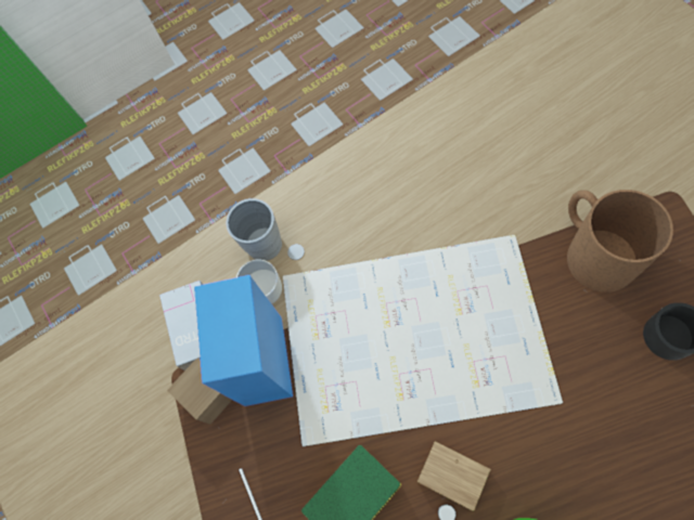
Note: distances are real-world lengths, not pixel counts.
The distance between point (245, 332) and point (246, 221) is 219 millimetres.
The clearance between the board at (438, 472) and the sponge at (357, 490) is 18 millimetres.
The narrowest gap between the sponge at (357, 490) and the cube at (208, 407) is 149 millimetres.
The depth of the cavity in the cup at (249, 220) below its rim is 70 millimetres.
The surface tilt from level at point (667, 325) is 0°.
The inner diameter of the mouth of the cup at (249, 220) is 53 millimetres.
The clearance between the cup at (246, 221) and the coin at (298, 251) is 10 millimetres.
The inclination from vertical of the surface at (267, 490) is 90°.
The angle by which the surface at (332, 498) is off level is 0°.
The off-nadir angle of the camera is 22°.
